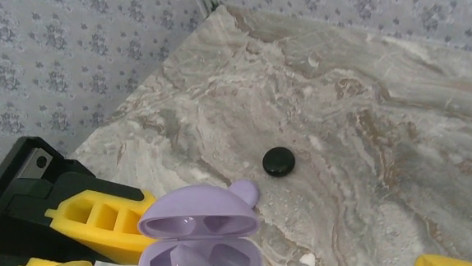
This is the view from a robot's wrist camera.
[request] the black puck near (279, 160), width
In cm, please. Digits only.
[reply] 4.8
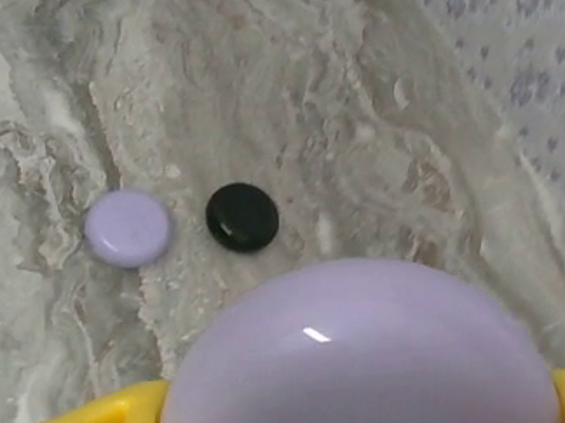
[request] the glossy black puck near (241, 214), width
In cm, please. Digits only.
[reply] 4.7
